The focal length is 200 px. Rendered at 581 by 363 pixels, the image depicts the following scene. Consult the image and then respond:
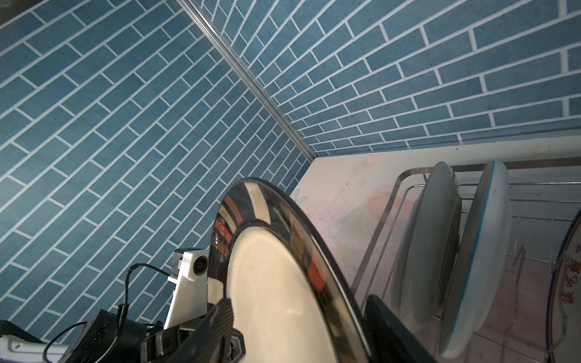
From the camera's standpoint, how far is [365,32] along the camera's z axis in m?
0.434

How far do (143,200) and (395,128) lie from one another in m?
0.782

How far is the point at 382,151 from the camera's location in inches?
26.28

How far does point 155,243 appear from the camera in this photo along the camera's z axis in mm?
656

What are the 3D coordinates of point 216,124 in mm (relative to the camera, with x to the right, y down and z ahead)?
(-286, -222, 739)

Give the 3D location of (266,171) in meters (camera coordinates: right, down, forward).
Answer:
(-0.120, -0.070, 0.856)

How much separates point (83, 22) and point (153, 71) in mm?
167

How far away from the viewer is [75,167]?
54.9 cm

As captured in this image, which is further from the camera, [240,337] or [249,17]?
[249,17]

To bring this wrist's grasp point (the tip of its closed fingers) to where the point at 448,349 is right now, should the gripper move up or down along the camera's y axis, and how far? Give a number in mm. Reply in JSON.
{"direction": "down", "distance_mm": 85}

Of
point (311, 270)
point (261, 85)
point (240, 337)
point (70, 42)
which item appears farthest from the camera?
point (261, 85)

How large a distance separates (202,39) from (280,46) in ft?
1.010

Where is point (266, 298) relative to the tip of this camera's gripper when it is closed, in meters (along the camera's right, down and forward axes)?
(-0.020, 0.022, 0.050)

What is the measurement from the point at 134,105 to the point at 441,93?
0.813 meters

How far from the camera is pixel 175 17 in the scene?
2.143ft

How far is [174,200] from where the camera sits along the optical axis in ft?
2.226

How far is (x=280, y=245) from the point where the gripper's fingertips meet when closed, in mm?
28

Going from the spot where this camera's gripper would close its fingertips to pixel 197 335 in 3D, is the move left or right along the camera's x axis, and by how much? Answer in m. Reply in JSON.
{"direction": "left", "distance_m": 0.031}

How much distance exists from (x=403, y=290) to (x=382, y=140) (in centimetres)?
52.8

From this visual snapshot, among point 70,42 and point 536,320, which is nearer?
point 536,320

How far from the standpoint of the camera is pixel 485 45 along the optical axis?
342 millimetres

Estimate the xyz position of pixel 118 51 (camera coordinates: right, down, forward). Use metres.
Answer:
(-0.506, -0.373, 0.584)

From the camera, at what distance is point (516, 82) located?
1.161 feet

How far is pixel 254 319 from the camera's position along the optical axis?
0.162m

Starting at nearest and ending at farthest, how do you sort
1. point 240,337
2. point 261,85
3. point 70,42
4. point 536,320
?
point 240,337 → point 536,320 → point 70,42 → point 261,85

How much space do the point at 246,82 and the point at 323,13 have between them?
41.2cm

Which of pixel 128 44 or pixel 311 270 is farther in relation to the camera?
pixel 128 44
